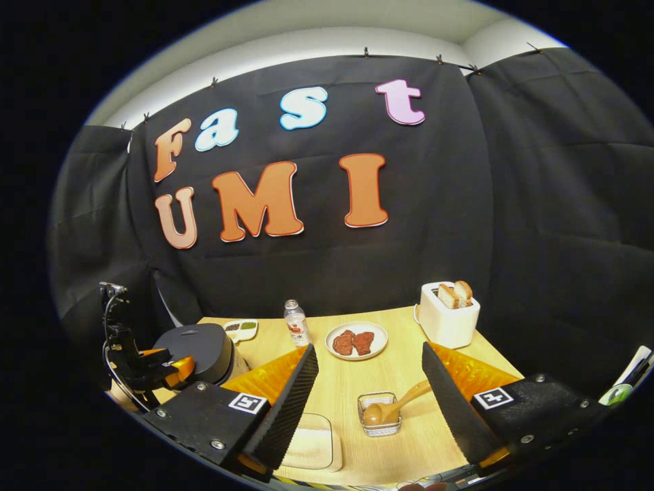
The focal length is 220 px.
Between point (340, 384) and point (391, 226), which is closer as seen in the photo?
point (340, 384)

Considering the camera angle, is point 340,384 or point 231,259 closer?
point 340,384

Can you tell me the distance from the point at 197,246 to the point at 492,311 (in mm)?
1336

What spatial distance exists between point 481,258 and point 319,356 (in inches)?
30.40

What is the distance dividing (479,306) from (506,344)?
495 mm

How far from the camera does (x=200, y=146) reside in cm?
74.0

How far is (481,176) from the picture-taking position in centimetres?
68.7

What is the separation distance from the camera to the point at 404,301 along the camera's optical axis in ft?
2.762

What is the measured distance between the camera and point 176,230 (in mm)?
856

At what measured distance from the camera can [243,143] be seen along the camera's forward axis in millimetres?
730

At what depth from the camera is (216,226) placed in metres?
0.821

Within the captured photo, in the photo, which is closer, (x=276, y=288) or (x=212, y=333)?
(x=212, y=333)

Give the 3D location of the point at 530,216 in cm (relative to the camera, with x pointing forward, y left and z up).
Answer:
(51.4, -69.7, 12.4)

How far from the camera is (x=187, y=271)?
91.7 cm

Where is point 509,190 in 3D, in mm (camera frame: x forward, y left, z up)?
(600, -681, 250)

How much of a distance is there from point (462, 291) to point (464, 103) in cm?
88.3

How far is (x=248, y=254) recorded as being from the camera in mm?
838

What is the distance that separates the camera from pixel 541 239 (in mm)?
469

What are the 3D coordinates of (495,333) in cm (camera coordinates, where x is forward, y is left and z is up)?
(67.6, -71.6, -44.2)

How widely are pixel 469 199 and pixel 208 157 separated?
107.9cm

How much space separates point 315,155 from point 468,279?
0.845 metres
